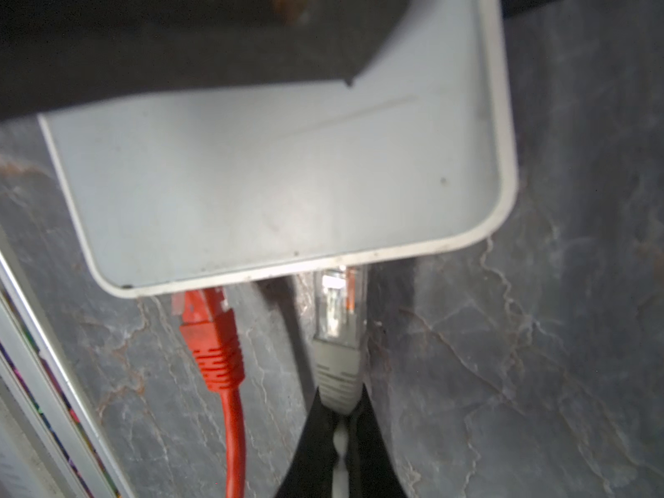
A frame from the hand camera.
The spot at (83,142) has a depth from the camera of 7cm.
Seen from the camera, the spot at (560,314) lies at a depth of 8cm.
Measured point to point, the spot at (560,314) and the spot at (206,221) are 10cm apart.
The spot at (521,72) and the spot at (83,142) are 11cm apart.
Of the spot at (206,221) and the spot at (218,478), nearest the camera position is the spot at (206,221).
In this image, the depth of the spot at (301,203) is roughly 6cm.
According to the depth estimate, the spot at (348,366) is 7cm from the camera.
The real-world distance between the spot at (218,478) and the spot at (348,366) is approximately 14cm.
